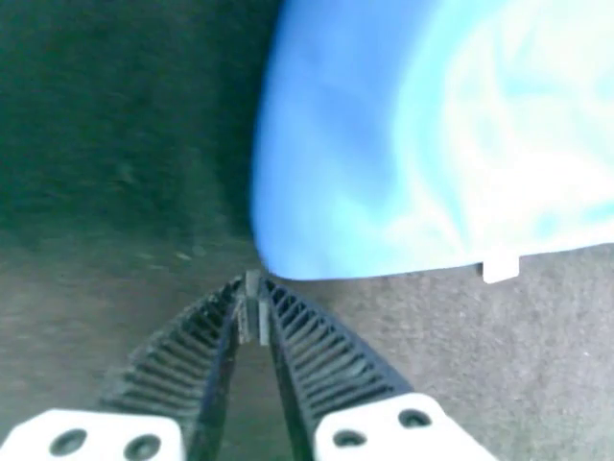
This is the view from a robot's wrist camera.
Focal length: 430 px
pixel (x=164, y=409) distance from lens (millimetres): 81
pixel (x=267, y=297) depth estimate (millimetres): 118
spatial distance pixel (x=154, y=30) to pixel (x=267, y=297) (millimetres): 91
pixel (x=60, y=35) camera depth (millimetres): 134
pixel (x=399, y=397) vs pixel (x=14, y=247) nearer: pixel (x=399, y=397)
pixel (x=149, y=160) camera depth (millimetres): 141
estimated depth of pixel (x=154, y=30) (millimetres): 137
